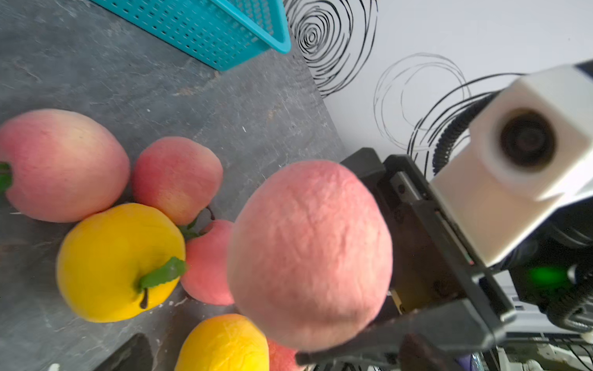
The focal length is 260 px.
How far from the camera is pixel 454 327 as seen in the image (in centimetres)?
11.8

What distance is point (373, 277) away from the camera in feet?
0.333

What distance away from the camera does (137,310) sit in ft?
0.549

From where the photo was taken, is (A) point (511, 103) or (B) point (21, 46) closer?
(A) point (511, 103)

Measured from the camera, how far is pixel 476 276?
13.5cm

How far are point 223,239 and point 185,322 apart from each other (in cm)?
8.8

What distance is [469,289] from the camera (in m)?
0.128

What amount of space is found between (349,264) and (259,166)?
1.044ft

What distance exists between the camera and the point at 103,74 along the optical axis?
253mm

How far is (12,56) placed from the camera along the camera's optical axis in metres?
0.199

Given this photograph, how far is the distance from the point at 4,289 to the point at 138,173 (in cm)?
10.8

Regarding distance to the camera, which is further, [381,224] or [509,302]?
[509,302]

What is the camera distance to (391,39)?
638 mm

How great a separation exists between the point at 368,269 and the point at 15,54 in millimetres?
307

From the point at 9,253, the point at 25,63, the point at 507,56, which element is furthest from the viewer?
the point at 507,56

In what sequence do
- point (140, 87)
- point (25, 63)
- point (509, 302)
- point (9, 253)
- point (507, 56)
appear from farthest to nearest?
point (507, 56)
point (140, 87)
point (25, 63)
point (9, 253)
point (509, 302)

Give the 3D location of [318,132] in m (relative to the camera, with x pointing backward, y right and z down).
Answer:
(-0.601, 0.048, -0.111)

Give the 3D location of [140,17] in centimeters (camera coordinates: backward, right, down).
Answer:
(-28.7, -17.6, -17.7)

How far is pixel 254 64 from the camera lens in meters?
0.482

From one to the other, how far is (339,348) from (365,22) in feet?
2.305

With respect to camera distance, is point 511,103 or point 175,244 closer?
point 511,103

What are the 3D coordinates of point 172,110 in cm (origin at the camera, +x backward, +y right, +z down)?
(-30.6, -15.0, -8.4)

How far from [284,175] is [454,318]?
9.5cm
